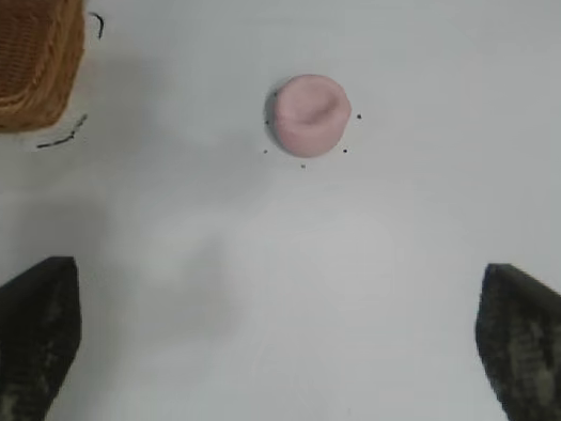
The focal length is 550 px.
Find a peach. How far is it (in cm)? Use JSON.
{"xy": [308, 114], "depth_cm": 42.7}
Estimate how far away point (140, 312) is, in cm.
39.8
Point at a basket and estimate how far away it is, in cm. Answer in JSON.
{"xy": [4, 31], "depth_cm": 52.0}
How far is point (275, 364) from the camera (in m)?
0.376
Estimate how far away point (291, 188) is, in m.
0.436
